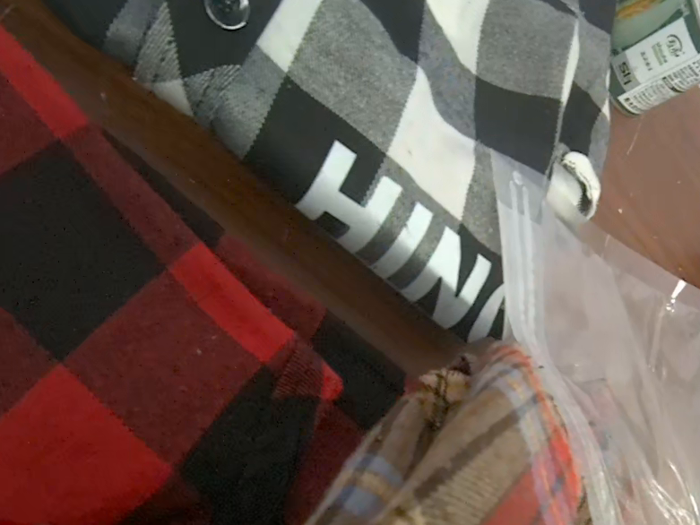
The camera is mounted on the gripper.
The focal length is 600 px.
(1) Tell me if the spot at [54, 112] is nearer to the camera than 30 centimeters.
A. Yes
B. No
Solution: A
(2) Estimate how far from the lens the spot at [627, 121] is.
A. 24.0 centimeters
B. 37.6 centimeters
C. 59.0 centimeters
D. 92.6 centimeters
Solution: B
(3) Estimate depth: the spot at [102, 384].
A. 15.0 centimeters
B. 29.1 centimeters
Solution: A
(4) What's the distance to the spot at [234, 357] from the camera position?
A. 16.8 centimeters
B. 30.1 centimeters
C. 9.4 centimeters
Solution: A
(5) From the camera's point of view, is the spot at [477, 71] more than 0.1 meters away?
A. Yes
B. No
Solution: A
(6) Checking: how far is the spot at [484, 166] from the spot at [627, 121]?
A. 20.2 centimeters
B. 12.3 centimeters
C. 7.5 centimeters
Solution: A
